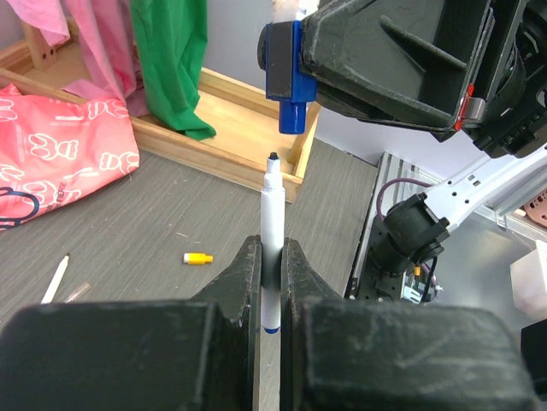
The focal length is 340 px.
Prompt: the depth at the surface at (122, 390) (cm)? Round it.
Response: 3 cm

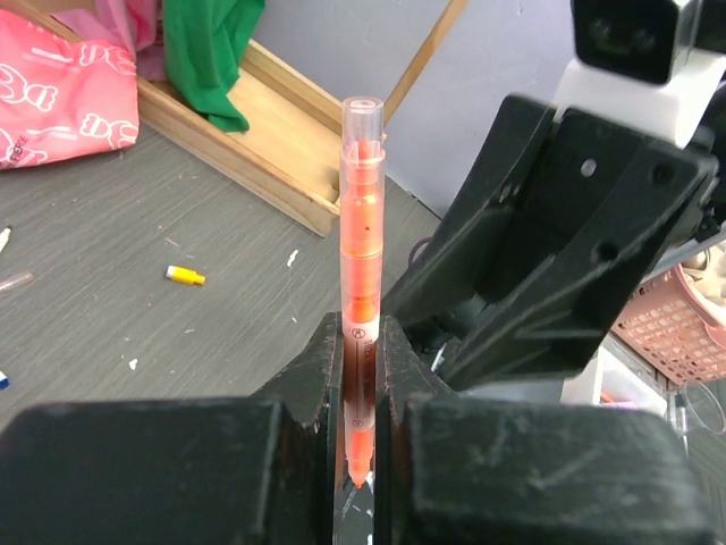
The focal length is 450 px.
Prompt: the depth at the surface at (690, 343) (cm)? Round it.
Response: 80 cm

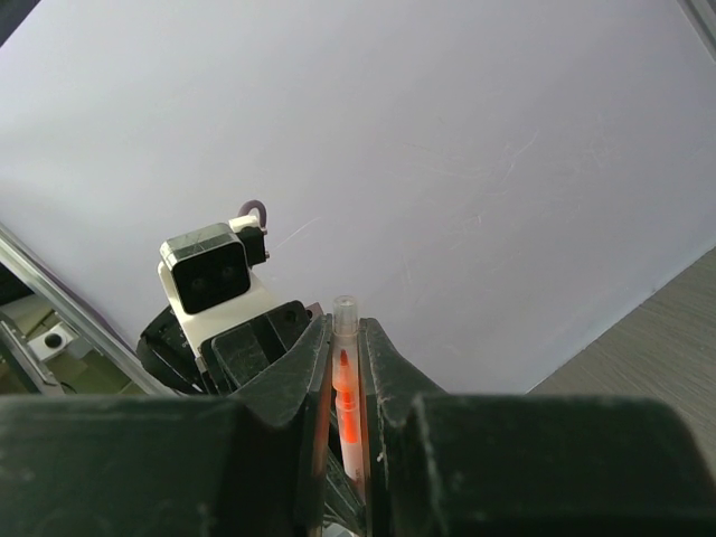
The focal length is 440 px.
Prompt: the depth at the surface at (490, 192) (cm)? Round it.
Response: 70 cm

